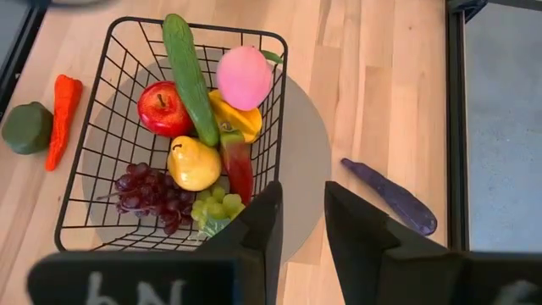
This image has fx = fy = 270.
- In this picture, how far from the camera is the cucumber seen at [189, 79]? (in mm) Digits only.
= 338
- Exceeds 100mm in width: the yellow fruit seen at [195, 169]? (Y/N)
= N
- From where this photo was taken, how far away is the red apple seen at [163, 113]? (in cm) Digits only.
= 36.8
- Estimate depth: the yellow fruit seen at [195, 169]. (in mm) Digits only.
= 358
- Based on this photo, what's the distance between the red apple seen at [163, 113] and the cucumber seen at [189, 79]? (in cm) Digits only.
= 6.6
